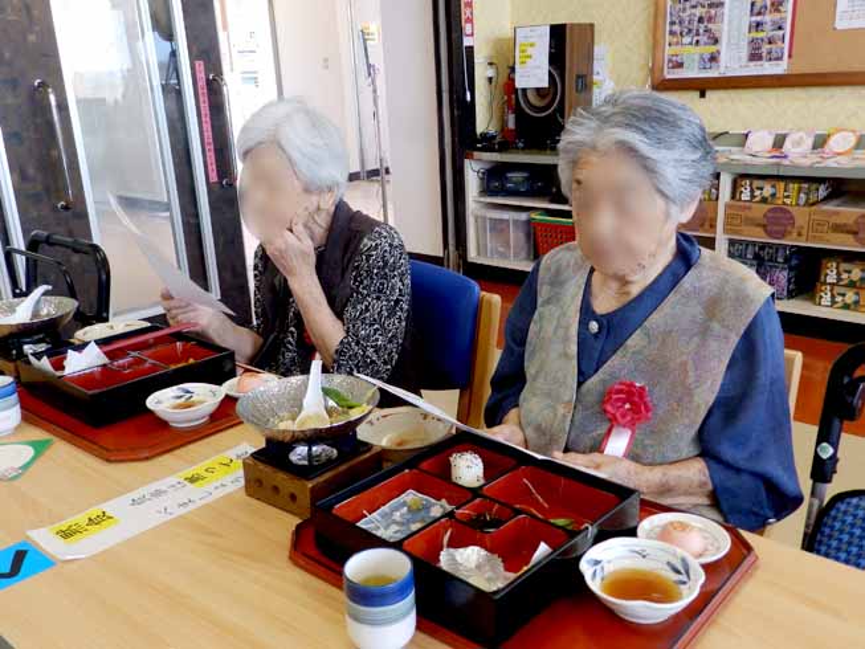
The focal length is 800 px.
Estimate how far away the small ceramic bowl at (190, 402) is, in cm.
125.3
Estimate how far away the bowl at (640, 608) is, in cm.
76.7
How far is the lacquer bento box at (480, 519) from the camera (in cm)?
90.1
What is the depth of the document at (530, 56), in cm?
420.0
